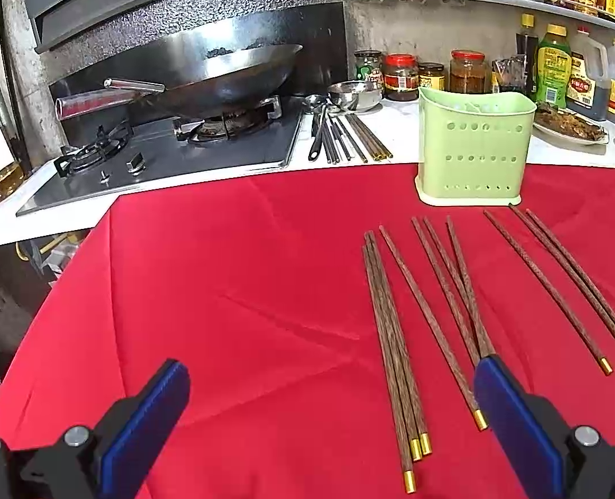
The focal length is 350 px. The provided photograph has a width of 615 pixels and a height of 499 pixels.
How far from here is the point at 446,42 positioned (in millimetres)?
740

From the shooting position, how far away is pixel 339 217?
427mm

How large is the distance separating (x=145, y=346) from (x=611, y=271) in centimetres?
50.5

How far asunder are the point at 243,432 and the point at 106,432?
0.623 feet

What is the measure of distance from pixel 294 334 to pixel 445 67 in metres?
0.820

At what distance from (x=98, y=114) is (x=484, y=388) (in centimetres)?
118.9

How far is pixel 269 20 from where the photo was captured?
0.746 meters

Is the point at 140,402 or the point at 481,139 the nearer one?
the point at 140,402

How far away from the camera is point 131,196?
0.565 meters

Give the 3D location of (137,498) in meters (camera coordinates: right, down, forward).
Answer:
(-0.131, 0.182, 0.192)

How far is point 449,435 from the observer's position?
0.208m

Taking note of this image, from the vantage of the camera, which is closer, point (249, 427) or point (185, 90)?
point (249, 427)

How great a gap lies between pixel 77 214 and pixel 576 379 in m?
0.806

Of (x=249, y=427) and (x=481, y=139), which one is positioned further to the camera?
(x=481, y=139)

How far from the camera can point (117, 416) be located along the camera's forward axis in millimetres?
74

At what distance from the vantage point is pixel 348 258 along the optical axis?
367mm

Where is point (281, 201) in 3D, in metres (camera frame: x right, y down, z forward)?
(-0.035, -0.065, 0.472)

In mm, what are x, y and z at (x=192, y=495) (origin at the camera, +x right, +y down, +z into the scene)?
(-85, 172, 196)

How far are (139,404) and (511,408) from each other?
0.329 feet

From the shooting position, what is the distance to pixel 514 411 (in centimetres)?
7.5

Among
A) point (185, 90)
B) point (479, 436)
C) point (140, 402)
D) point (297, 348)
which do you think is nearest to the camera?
point (140, 402)

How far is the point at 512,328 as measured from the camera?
0.266 metres

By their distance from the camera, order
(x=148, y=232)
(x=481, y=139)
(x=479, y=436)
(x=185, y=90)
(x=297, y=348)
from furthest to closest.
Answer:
(x=185, y=90)
(x=148, y=232)
(x=481, y=139)
(x=297, y=348)
(x=479, y=436)
